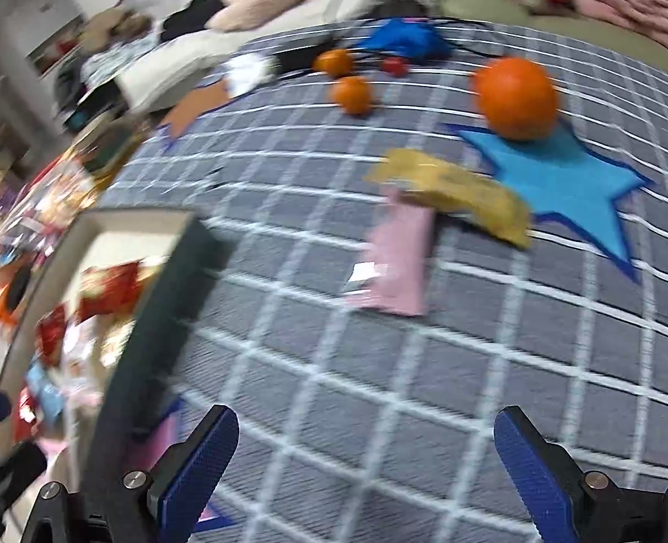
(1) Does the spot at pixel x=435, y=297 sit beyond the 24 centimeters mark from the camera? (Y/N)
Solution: N
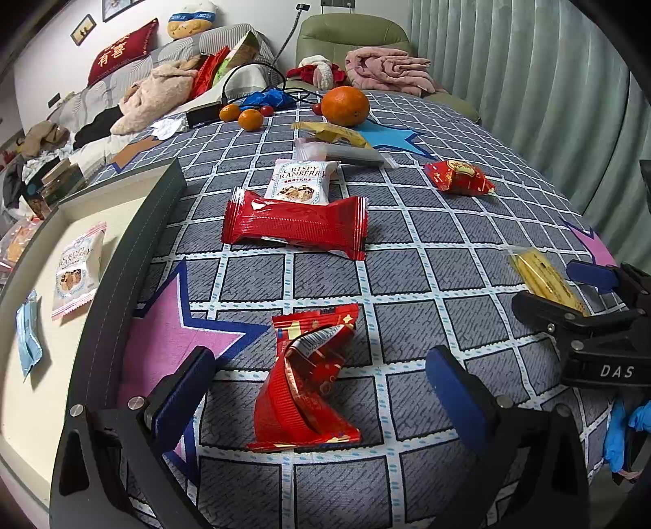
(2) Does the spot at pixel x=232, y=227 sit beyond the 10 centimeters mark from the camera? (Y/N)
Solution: Y
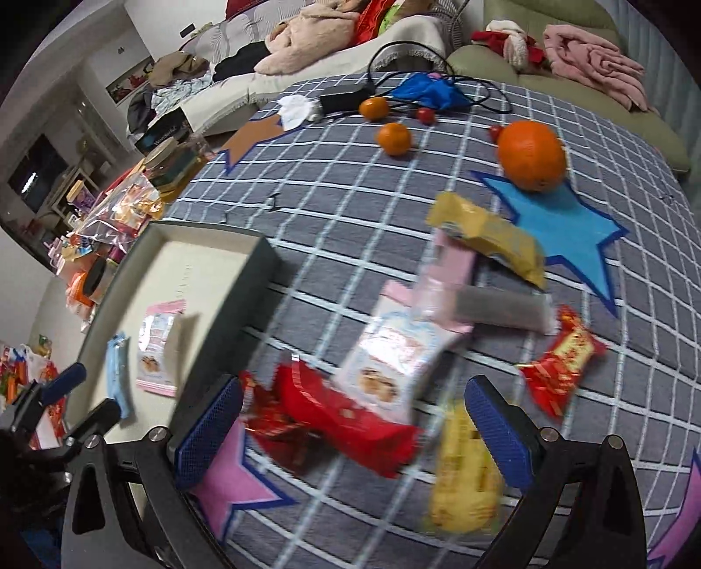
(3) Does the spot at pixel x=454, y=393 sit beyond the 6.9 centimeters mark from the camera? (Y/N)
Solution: Y
